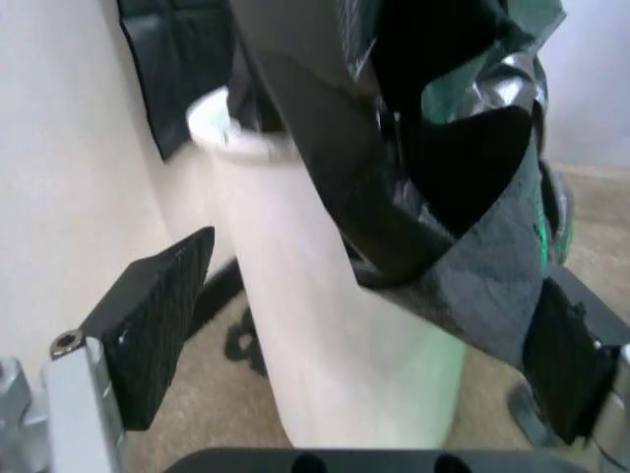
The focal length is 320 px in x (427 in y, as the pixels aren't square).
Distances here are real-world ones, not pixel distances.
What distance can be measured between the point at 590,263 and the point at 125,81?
681 mm

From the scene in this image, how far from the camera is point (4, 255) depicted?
0.998 ft

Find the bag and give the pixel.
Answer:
(432, 159)

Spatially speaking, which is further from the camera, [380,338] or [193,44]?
[193,44]

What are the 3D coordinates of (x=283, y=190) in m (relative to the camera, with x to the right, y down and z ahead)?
(-0.017, -0.021, 0.177)

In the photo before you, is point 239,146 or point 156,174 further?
point 156,174

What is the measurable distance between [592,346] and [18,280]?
434 millimetres

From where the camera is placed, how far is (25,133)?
30.3 cm

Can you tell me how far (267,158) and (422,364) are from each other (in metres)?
0.153

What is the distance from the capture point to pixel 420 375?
231 millimetres

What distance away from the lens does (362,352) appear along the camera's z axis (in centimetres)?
21.4

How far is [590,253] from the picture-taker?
50.7 cm

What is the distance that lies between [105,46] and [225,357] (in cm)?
32.6

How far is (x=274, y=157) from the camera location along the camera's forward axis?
168 millimetres

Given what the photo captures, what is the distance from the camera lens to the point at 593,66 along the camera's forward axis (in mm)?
617

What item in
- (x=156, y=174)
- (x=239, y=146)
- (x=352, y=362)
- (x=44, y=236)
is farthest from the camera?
(x=156, y=174)

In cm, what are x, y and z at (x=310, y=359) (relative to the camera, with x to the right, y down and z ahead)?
(-0.3, 6.4, 22.9)

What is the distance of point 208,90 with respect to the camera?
16.10 inches
